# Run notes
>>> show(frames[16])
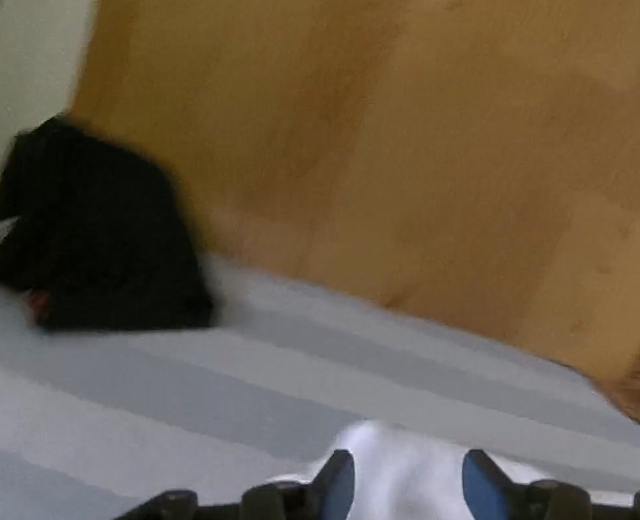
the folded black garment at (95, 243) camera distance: 13.4 inches
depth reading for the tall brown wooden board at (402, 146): 19.6 inches
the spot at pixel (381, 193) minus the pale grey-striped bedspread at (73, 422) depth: 10.9 inches
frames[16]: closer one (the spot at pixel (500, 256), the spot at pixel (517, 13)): the spot at pixel (517, 13)
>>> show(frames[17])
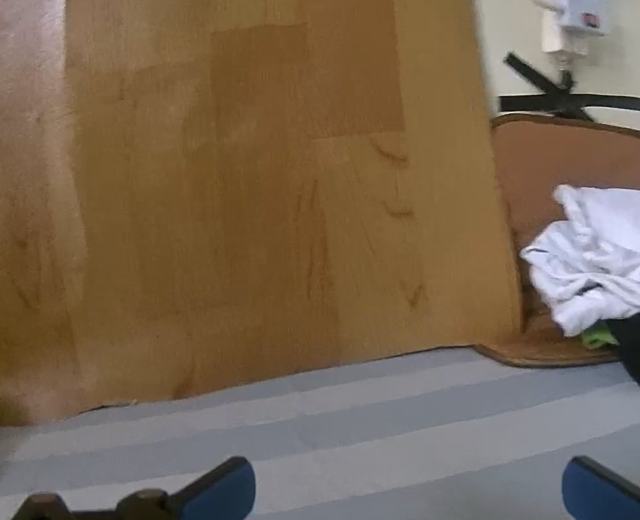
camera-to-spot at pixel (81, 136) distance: 17.0 inches
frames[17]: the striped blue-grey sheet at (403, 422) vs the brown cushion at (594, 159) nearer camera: the striped blue-grey sheet
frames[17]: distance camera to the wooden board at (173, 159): 17.6 inches
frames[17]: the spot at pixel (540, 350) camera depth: 15.3 inches
